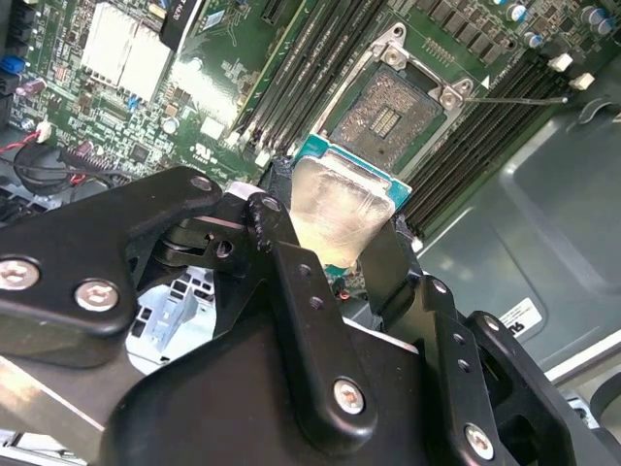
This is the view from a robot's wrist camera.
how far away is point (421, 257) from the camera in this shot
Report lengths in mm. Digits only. 311
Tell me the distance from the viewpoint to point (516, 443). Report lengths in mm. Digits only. 91
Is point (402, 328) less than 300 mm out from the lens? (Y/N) Y.
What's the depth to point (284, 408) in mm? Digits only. 62
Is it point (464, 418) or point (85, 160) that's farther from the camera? point (85, 160)
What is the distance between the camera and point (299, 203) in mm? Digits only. 145
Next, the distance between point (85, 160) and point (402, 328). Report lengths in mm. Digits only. 259
